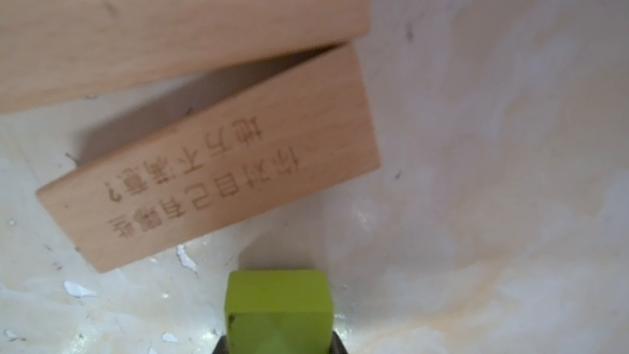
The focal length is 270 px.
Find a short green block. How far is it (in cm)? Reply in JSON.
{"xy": [280, 309], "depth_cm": 7.5}
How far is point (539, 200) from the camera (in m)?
0.08
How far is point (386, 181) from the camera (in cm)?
7.6
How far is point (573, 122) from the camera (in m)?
0.07
